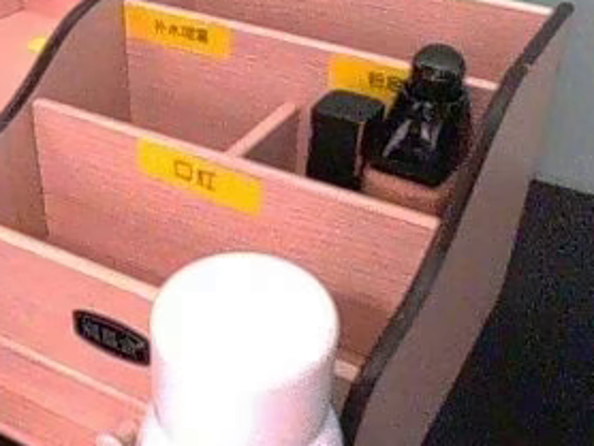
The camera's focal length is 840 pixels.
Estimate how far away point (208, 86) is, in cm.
34.3
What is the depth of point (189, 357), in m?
0.147
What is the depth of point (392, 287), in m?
0.269
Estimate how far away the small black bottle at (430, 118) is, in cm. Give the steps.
Actual size ≈ 4.1 cm
Opposite edges: (409, 178), (455, 51)
Size in the image = sqrt((455 - 409)^2 + (178 - 51)^2) = 135 px
Distance from the camera = focal length * actual size / size in the image = 840 * 4.1 / 135 = 25.5 cm
